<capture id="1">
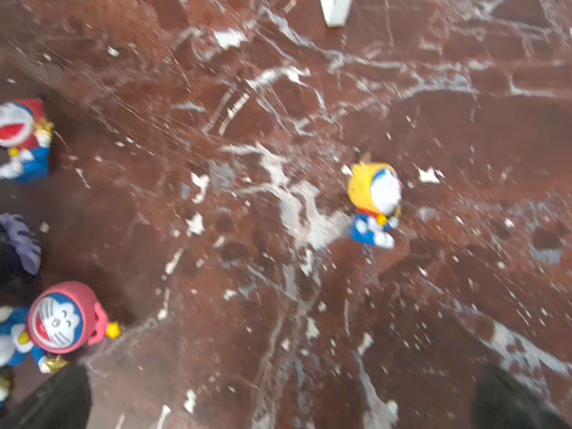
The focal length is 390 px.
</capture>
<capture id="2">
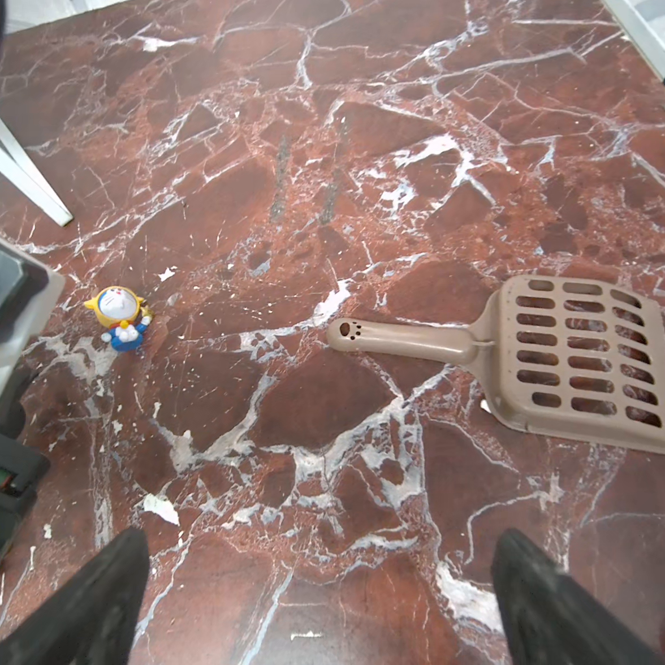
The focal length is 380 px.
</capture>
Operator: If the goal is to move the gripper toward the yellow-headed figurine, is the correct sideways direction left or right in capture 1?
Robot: right
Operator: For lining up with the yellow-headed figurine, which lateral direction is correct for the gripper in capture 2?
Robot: left
